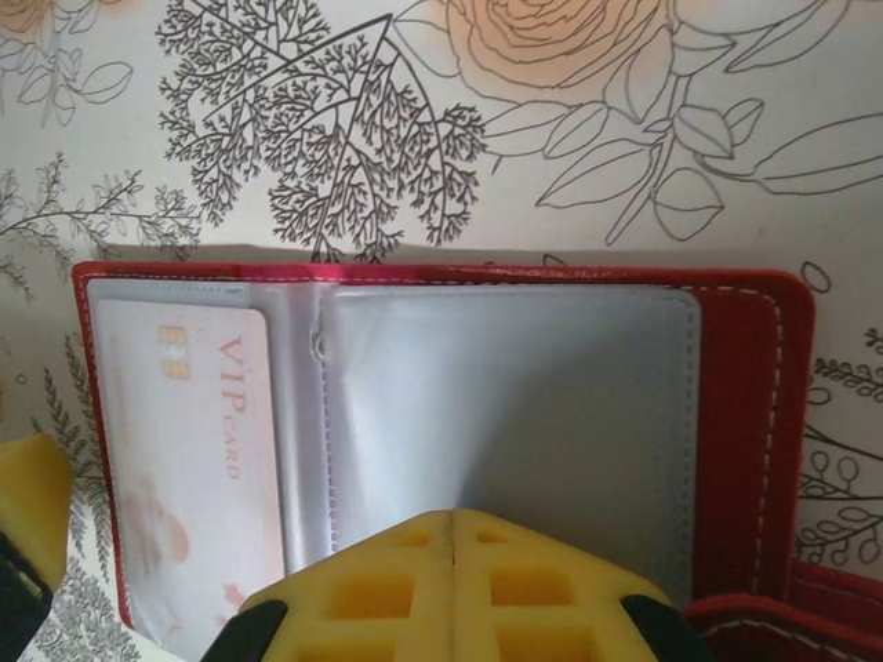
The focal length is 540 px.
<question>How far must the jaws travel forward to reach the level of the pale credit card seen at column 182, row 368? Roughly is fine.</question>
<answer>0.03 metres</answer>
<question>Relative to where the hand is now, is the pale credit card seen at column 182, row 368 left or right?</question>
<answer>left</answer>
